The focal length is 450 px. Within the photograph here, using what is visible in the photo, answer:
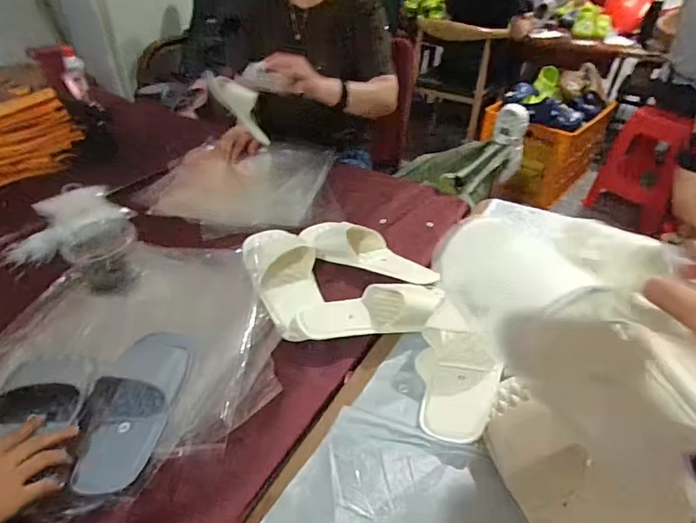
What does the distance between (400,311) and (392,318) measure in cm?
1.7

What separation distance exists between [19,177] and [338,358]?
2.880ft

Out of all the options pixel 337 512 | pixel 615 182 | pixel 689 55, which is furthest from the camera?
pixel 615 182

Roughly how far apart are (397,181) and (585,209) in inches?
67.50

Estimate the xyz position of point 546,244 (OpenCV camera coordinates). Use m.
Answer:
(0.186, -0.016, 0.425)

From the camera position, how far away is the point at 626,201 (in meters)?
2.17

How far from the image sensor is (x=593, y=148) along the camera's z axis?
244.3 centimetres

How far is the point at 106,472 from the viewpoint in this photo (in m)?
0.51

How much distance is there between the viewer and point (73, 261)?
0.77 meters

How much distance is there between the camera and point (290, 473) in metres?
0.55

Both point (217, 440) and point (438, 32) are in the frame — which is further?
point (438, 32)

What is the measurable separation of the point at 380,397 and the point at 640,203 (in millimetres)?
2046

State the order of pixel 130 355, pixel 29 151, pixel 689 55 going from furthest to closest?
pixel 689 55, pixel 29 151, pixel 130 355

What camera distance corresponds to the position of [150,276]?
787mm

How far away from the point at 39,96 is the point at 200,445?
1.03 m

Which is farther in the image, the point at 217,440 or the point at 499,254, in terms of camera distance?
the point at 217,440

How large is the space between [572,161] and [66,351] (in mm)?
2189

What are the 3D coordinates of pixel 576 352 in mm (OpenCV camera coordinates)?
(207, 82, 410)

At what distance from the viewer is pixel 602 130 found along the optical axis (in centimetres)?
241.4

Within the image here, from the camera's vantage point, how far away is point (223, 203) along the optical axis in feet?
3.40

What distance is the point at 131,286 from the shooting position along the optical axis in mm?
771

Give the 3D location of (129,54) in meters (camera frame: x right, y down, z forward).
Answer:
(-1.075, -1.019, 2.224)

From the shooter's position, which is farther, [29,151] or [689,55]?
[689,55]
